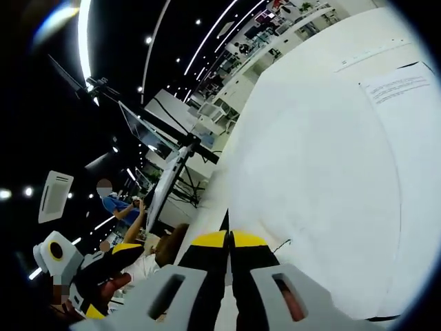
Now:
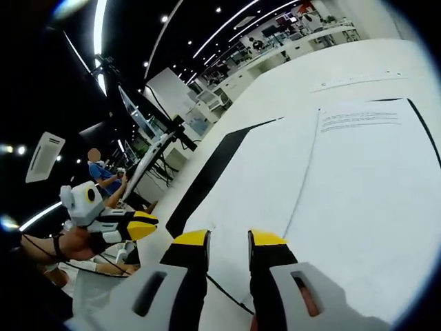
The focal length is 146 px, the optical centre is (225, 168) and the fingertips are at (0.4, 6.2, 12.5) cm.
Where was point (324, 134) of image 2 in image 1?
[380, 105]
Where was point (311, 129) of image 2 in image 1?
[365, 104]
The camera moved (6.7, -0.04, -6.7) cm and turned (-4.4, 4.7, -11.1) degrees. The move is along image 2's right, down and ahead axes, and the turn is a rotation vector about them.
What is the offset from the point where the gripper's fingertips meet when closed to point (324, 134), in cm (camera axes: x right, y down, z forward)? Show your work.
In image 1: (380, 105)
Lens distortion: too large to triangulate
Depth by eye ≈ 16.8 cm
Right of the camera ≈ 13.9 cm
Down from the camera ≈ -4.9 cm
From the fingertips = (right, down, depth) - fingertips = (13.9, -4.9, 16.8) - (0.4, 6.2, 12.5) = (13.5, -11.1, 4.3) cm
Would the fingertips close on that exact spot? no
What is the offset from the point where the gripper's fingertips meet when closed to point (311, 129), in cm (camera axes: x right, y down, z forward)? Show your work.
In image 1: (365, 104)
Lens distortion: too large to triangulate
Depth by eye ≈ 19.2 cm
Right of the camera ≈ 13.3 cm
Down from the camera ≈ -6.0 cm
From the fingertips = (right, down, depth) - fingertips = (13.3, -6.0, 19.2) - (0.4, 6.2, 12.5) = (12.9, -12.2, 6.7) cm
Would the fingertips close on that exact spot? no
